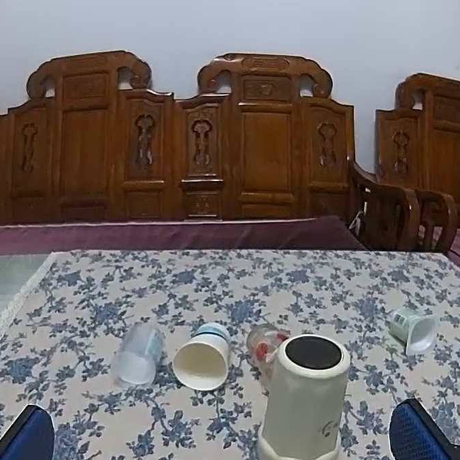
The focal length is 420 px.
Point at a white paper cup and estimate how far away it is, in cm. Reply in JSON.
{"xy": [199, 365], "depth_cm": 52.3}
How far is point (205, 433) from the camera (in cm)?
45.8
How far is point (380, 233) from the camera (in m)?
1.24
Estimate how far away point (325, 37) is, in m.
1.42
